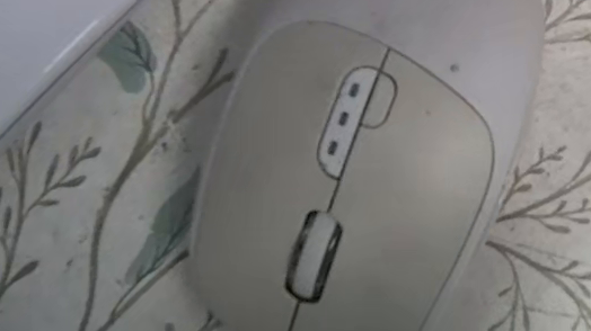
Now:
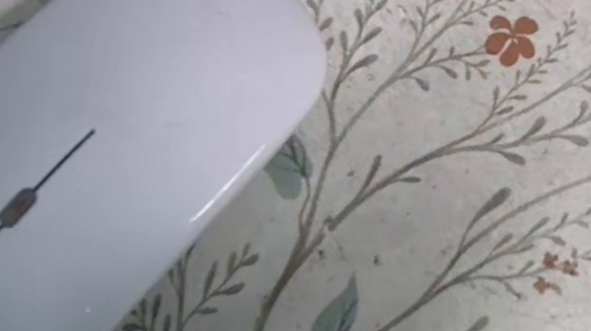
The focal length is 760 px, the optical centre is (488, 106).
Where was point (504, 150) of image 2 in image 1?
hidden
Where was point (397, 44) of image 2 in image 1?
out of view
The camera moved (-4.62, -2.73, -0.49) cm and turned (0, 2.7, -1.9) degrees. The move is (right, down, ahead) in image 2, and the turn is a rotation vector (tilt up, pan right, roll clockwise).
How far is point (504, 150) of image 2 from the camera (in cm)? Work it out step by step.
In image 1: hidden, so can't triangulate
Estimated depth: about 19.5 cm
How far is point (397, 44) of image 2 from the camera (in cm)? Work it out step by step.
In image 1: out of view, so can't triangulate
Estimated depth: about 19.5 cm
